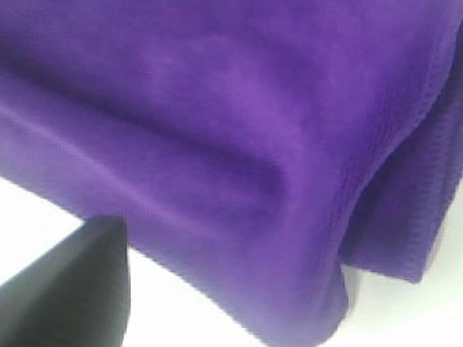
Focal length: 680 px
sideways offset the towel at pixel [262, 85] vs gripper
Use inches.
0.8 in to the left
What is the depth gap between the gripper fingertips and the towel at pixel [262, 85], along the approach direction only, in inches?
4.2 in
